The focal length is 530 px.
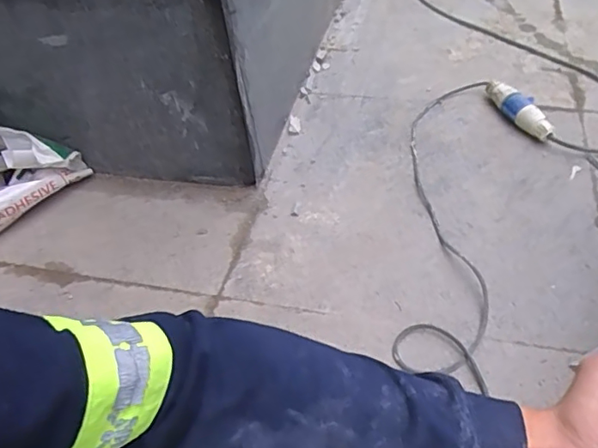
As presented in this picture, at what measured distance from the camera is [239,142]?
0.960 m

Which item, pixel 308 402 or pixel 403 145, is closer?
pixel 308 402

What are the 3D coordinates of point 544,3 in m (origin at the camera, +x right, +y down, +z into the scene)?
(0.687, -0.620, 1.489)

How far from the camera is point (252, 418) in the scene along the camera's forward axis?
0.297 meters

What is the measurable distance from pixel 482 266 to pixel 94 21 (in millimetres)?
735

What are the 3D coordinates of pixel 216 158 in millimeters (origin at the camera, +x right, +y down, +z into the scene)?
(-155, -123, 993)

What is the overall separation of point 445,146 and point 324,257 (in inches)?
15.03

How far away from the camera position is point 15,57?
3.080 ft

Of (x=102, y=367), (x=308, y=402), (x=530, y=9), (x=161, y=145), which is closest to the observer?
(x=102, y=367)

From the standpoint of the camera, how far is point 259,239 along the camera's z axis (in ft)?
3.060

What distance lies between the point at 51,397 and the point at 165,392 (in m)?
0.070

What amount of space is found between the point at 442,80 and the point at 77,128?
80.1 cm

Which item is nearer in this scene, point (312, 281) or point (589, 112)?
point (312, 281)

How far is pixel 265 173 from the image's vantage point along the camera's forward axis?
1.048 metres

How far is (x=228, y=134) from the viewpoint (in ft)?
3.117

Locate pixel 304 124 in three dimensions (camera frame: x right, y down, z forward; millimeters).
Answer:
(12, -216, 1154)

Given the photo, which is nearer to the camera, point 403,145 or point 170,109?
point 170,109

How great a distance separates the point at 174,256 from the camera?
936 mm

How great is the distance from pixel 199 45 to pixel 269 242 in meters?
0.343

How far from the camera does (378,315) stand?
815 millimetres

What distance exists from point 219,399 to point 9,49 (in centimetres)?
88.8

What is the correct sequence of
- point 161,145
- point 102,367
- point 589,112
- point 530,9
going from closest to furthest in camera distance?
point 102,367 → point 161,145 → point 589,112 → point 530,9

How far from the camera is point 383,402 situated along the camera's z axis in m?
0.311
